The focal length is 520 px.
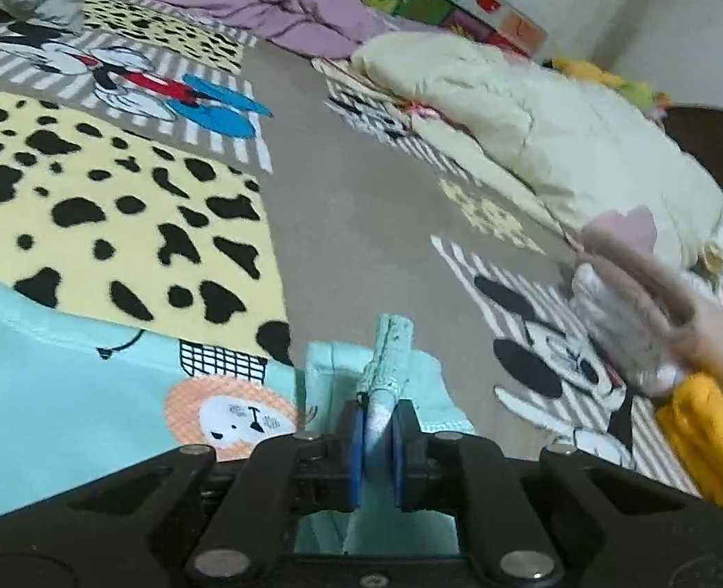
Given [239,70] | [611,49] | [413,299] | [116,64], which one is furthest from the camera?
[611,49]

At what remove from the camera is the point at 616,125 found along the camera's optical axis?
85.6 cm

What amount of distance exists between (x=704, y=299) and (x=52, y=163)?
53.7 centimetres

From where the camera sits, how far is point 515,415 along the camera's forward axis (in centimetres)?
31.1

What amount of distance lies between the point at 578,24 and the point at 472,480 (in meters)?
1.926

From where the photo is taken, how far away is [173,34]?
2.215 ft

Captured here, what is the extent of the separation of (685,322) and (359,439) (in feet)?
1.314

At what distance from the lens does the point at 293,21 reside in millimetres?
997

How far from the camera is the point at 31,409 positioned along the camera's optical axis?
0.466 feet

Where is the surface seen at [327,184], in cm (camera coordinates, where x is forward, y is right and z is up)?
(46.3, -3.1, 10.0)

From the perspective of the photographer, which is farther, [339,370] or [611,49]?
[611,49]

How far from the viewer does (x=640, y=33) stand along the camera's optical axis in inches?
59.37

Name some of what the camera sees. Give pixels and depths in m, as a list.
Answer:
- cream quilt [546, 138]: 0.793 m

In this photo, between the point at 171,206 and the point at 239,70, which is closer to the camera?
the point at 171,206

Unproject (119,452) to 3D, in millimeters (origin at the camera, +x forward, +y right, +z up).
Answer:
(152, -81, -52)

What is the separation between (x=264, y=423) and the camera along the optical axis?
20.1 cm

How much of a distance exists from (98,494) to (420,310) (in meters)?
0.299

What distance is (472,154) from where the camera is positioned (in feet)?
2.735
